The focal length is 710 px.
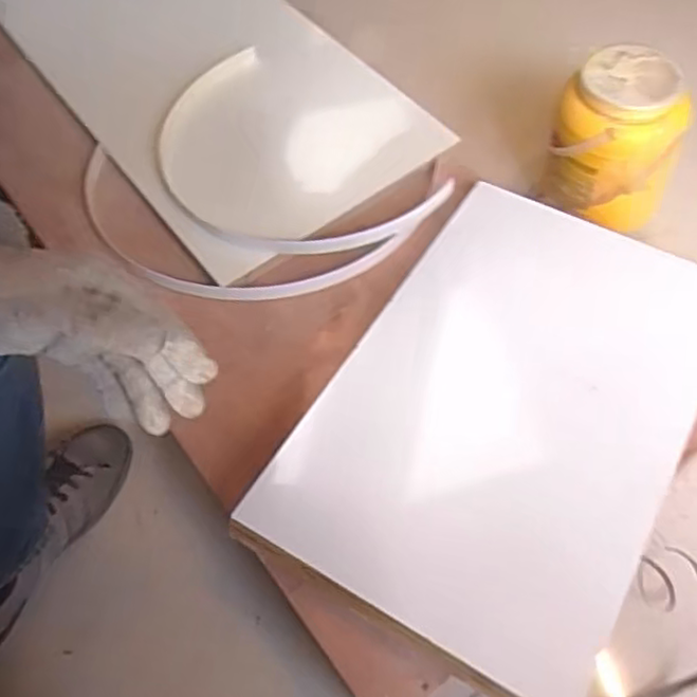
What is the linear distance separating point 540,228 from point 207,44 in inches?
30.56

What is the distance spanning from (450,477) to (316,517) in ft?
0.421

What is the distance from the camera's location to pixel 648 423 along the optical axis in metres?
0.651

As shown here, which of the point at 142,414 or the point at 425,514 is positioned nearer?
the point at 142,414

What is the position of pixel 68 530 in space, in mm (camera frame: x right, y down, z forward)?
(-303, 197, 782)

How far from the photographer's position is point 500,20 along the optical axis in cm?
139.3

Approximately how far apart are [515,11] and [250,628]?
1.211 m

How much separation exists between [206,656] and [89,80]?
117.5 cm

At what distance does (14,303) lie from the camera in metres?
0.372

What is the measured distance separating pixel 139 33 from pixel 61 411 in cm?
83.0

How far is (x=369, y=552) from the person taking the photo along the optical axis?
2.011ft

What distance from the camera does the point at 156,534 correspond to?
804 millimetres

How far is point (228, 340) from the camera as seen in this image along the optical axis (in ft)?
2.586

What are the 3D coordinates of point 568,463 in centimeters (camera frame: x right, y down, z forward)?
(20.3, 10.6, 64.5)

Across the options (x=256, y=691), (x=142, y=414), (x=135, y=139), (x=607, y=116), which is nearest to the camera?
(x=142, y=414)

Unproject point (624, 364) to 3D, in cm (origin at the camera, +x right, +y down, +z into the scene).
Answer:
(27.2, 1.6, 68.6)

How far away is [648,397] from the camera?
26.17 inches

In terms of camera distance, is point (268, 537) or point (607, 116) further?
point (607, 116)

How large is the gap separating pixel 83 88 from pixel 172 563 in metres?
1.073

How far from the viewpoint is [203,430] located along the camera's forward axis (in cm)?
73.6

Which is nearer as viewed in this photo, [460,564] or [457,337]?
[460,564]

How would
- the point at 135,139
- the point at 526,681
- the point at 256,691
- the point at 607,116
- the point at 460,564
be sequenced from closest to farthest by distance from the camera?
the point at 526,681 < the point at 460,564 < the point at 256,691 < the point at 607,116 < the point at 135,139

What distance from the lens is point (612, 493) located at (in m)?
0.622
